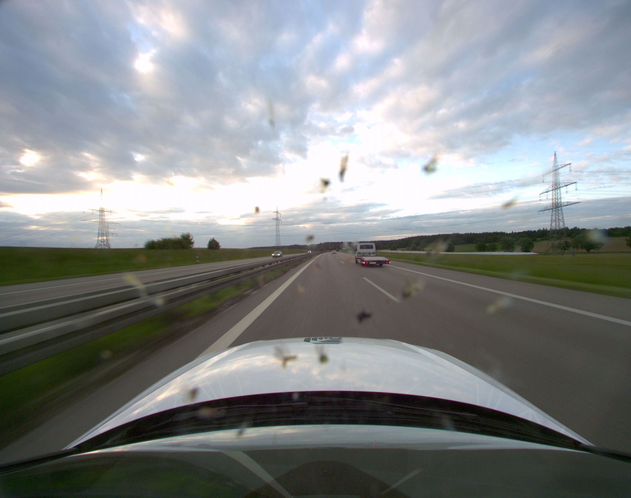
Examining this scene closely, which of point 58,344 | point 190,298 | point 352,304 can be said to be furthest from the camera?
point 352,304

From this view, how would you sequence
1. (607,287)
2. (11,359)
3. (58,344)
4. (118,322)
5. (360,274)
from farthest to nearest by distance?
(360,274) → (607,287) → (118,322) → (58,344) → (11,359)

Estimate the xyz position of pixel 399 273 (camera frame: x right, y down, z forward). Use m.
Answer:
(4.93, 1.57, 14.66)

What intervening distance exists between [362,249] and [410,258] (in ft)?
35.4

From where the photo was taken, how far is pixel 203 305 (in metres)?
6.23

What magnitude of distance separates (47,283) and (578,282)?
1096 inches

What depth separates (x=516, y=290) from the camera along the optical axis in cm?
835

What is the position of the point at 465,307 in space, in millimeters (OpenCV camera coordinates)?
(3678, 1496, 5981)

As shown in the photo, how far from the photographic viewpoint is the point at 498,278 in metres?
11.6

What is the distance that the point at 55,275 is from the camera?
17721 millimetres

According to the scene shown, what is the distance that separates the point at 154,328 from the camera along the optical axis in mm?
4573

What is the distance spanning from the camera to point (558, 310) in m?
5.63

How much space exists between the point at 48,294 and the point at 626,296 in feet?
72.7

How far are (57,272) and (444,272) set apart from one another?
93.0 feet

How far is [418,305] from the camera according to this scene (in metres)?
6.22

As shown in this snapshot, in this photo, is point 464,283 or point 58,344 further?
point 464,283

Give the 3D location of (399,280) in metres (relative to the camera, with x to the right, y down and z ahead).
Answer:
(3.80, 1.55, 11.35)

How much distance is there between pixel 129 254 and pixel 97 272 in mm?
12432

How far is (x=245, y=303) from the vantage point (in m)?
6.78

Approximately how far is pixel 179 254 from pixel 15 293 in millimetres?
31201

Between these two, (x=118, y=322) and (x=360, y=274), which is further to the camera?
(x=360, y=274)

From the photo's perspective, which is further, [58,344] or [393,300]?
[393,300]

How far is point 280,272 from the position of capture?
15671 millimetres
